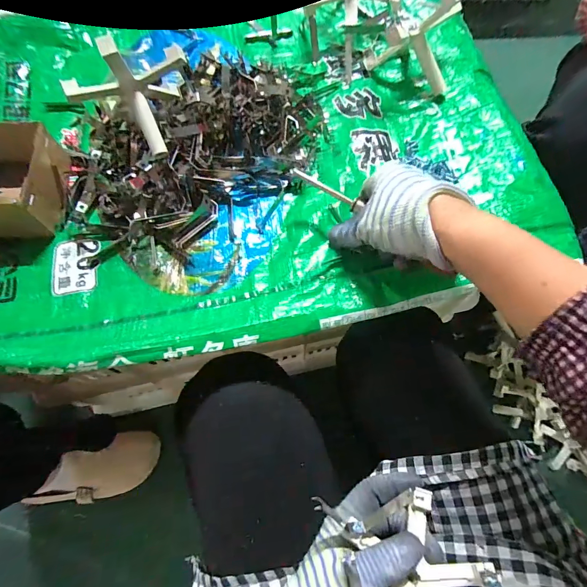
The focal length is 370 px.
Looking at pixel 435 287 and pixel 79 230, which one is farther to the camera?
pixel 79 230

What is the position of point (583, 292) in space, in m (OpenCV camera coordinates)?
(0.167, 0.000, 0.212)

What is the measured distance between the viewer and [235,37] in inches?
18.71

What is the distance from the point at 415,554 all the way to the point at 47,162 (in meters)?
0.451

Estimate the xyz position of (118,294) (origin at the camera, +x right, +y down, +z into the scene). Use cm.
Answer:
(-16.3, 0.1, 34.1)

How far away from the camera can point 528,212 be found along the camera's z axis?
1.158ft

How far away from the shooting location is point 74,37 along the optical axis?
0.464 meters

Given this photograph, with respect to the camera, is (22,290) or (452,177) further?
(452,177)

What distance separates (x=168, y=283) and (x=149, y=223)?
6.4 cm

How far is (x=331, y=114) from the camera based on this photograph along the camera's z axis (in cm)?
41.5

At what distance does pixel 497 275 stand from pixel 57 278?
37.2 centimetres

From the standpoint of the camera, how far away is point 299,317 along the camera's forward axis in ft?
1.041

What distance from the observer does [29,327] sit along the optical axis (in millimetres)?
316

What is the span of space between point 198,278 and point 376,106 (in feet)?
0.924

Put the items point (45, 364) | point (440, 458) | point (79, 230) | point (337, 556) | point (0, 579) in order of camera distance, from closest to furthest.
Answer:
1. point (337, 556)
2. point (45, 364)
3. point (440, 458)
4. point (79, 230)
5. point (0, 579)

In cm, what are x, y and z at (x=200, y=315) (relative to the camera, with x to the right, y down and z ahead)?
(-8.2, 1.9, 32.1)

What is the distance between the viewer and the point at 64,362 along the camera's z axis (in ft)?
0.946

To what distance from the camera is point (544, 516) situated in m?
0.319

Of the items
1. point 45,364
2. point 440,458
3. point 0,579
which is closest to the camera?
point 45,364

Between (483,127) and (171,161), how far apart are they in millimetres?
329

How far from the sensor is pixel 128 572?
1.962 feet

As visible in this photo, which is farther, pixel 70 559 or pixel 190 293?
pixel 70 559

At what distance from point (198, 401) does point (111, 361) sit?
0.110 meters
